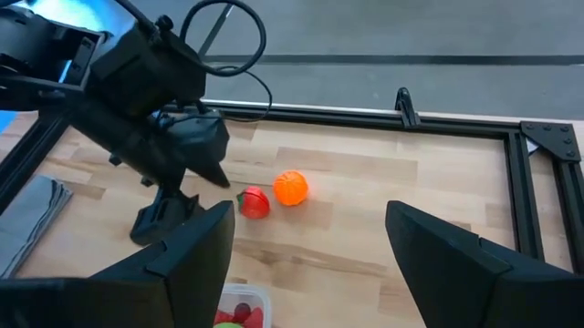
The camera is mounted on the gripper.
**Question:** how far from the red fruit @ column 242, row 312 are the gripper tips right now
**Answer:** 31.7 cm

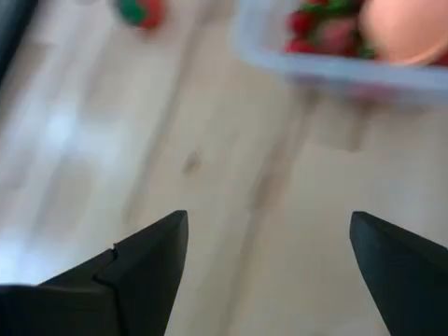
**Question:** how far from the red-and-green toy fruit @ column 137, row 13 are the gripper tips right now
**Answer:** 26.1 cm

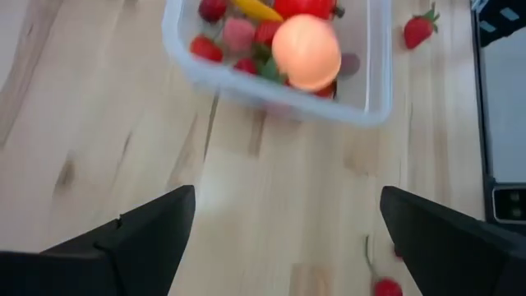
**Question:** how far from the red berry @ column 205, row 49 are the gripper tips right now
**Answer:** 14.5 cm

